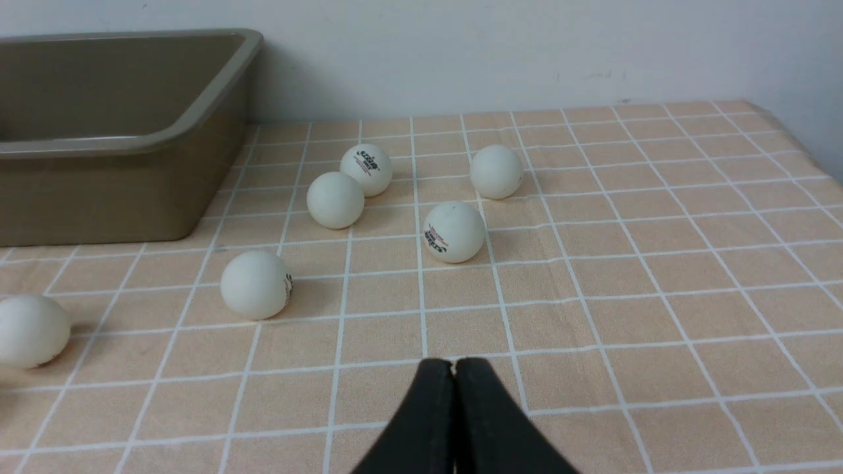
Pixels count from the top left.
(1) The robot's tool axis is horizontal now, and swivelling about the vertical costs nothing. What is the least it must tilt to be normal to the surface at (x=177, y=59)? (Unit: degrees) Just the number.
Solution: 5
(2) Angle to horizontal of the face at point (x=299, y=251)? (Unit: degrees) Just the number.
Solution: 0
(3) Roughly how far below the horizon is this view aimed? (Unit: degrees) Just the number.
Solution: 35
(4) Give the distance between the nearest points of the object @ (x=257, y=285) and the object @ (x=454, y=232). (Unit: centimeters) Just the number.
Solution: 8.4
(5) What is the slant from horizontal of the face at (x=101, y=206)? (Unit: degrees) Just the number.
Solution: 73
